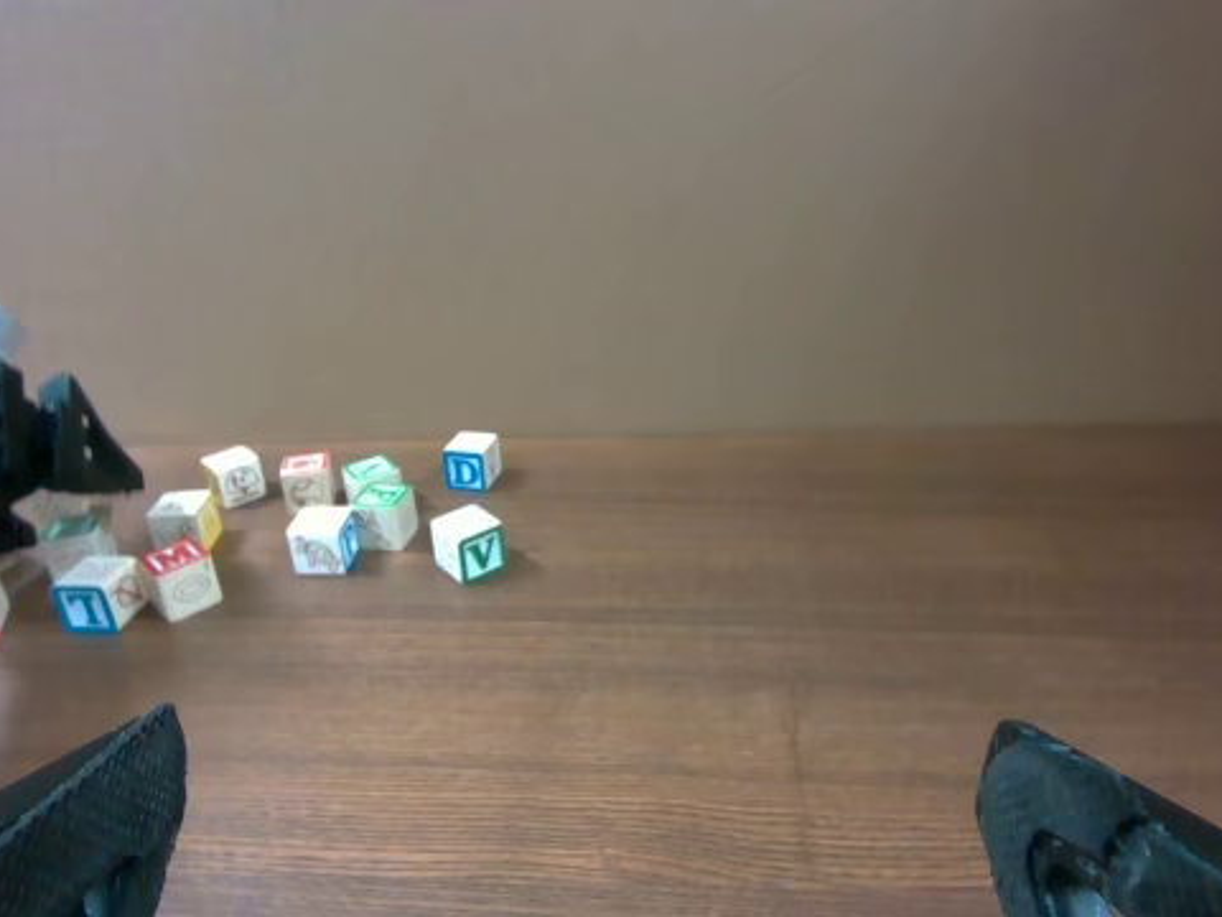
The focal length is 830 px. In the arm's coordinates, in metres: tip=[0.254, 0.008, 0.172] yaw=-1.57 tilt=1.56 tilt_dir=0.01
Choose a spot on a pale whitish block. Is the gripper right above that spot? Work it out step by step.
Pale whitish block: pixel (383, 505)
Spot straight below the gripper: below the image
Offset right in the image ≈ -0.128 m
Offset up in the image ≈ 0.356 m
Image right, in the arm's axes = (cos(yaw), sin(yaw)) = (cos(-1.57), sin(-1.57)) = (0.001, -1.000)
Image up, in the arm's axes = (-sin(yaw), cos(yaw)) = (1.000, 0.001)
Move = offset right * image right + offset up * image up = -0.128 * (0.001, -1.000) + 0.356 * (1.000, 0.001) = (0.356, 0.128) m
New position = tip + move = (0.254, 0.008) + (0.356, 0.128) = (0.610, 0.136) m
Length of the move = sqrt(0.356^2 + 0.128^2) = 0.378 m
Lined up (within 0.02 m)? 0.378 >= 0.02, so no
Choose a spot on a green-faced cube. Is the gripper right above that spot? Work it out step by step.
Green-faced cube: pixel (469, 536)
Spot straight below the gripper: below the image
Offset right in the image ≈ -0.072 m
Offset up in the image ≈ 0.317 m
Image right, in the arm's axes = (cos(yaw), sin(yaw)) = (cos(-1.57), sin(-1.57)) = (0.001, -1.000)
Image up, in the arm's axes = (-sin(yaw), cos(yaw)) = (1.000, 0.001)
Move = offset right * image right + offset up * image up = -0.072 * (0.001, -1.000) + 0.317 * (1.000, 0.001) = (0.317, 0.072) m
New position = tip + move = (0.254, 0.008) + (0.317, 0.072) = (0.571, 0.080) m
Length of the move = sqrt(0.317^2 + 0.072^2) = 0.325 m
Lined up (within 0.02 m)? 0.325 >= 0.02, so no
